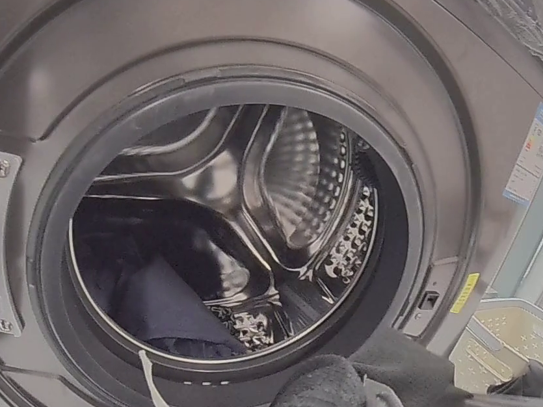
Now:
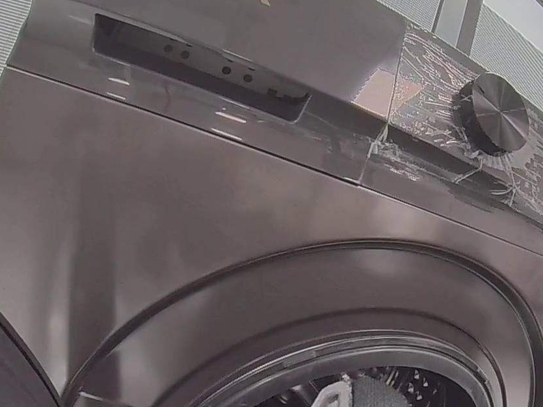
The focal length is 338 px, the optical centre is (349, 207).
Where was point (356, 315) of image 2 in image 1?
[266, 44]
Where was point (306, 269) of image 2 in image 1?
out of view
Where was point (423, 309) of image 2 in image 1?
[343, 58]
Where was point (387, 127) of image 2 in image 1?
out of view
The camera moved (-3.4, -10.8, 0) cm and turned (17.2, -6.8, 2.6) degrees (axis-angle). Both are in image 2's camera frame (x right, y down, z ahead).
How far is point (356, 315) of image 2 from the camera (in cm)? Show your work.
Same point in image 1: (266, 44)
Lens distortion: too large to triangulate
Depth by eye ≈ 21.9 cm
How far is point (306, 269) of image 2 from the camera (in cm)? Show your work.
Same point in image 1: out of view, so can't triangulate
Depth by eye ≈ 20.0 cm
